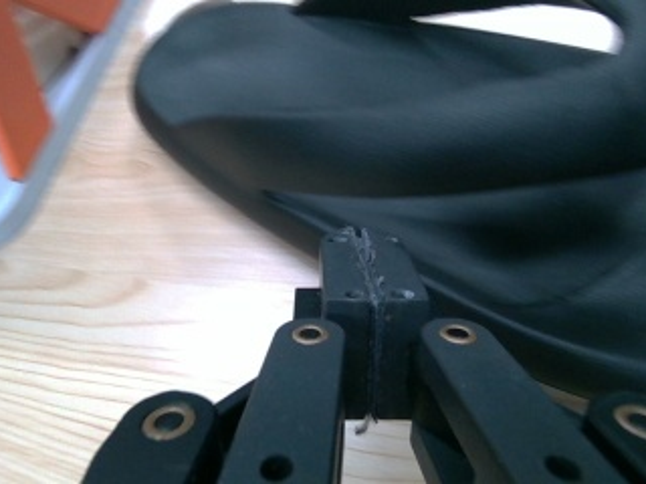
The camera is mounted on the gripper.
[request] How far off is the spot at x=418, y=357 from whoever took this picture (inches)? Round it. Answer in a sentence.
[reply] The z-distance from the camera to the spot at x=418, y=357 is 3 in.
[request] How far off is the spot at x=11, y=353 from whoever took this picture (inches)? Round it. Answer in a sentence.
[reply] The z-distance from the camera to the spot at x=11, y=353 is 7 in.
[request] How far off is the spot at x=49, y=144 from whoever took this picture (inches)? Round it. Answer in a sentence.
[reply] The z-distance from the camera to the spot at x=49, y=144 is 9 in.
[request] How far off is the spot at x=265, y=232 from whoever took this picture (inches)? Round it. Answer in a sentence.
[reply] The z-distance from the camera to the spot at x=265, y=232 is 7 in.
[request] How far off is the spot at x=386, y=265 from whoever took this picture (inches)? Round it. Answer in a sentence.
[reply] The z-distance from the camera to the spot at x=386, y=265 is 4 in.
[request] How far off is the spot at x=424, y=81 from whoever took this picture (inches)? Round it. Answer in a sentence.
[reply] The z-distance from the camera to the spot at x=424, y=81 is 7 in.
